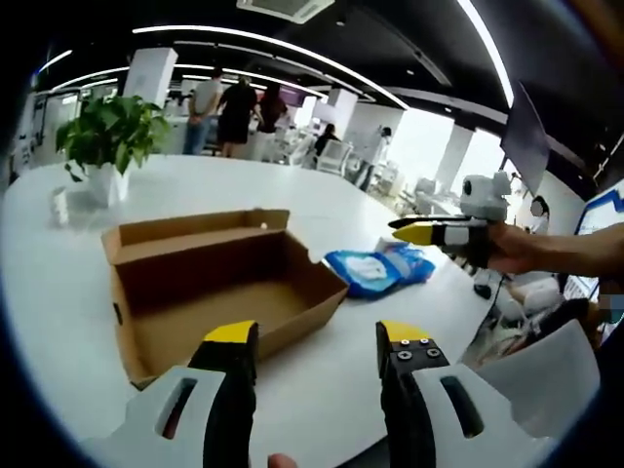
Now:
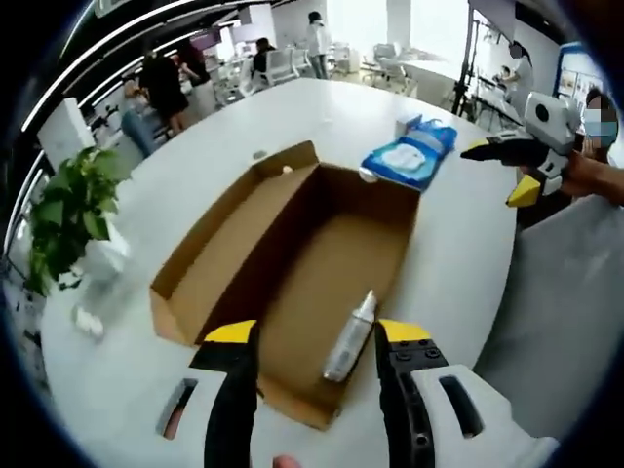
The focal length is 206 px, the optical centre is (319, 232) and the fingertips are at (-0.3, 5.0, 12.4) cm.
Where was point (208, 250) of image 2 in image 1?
[170, 240]
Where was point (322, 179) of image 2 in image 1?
[280, 243]
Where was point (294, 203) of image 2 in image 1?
[247, 244]
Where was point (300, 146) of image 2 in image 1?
[280, 212]
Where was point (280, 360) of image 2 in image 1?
[153, 334]
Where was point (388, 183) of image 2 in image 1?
[324, 269]
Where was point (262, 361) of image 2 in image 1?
[143, 327]
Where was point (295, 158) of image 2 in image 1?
[273, 220]
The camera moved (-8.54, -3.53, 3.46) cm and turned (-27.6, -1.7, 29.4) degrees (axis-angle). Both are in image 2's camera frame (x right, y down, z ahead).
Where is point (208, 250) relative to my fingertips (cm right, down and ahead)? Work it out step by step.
Same point in image 1: (170, 240)
Lens distortion: too large to triangulate
Depth ≈ 28.8 cm
Right of the camera ≈ -17.3 cm
Down from the camera ≈ 2.8 cm
Offset = (right, down, depth) - fingertips = (-17.3, 2.8, 28.8) - (-0.3, 5.0, 12.4) = (-17.0, -2.2, 16.4) cm
Would the fingertips close on that exact spot? no
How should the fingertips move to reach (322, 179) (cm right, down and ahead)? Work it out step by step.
Same point in image 1: (280, 243)
Lens distortion: small
With the camera's turn undone = (280, 243) rotated by (27.6, 1.7, -29.4) degrees = (268, 161)
Disparity in x = 268 - 322 = -54 px
Pixels from centre = 268 - 319 = -51 px
Depth = (focal length · move right - pixels from centre · move ahead) / disparity = (206 · (-8.54) - (-51) · 3.46) / (-54) = (-1759.24 - (-176.46)) / (-54) = -1582.78 / (-54) = 29.3 cm
Right of the camera = (x - centre x) · depth / focal length = (322 - 319) · 29.3 / 206 = 0.4 cm
Down from the camera = (y - centre y) · depth / focal length = (179 - 232) · 29.3 / 206 = -7.5 cm
Offset = (right, down, depth) - fingertips = (0.4, -7.5, 29.3) - (-0.3, 5.0, 12.4) = (0.7, -12.5, 16.9) cm
Would the fingertips close on that exact spot? no
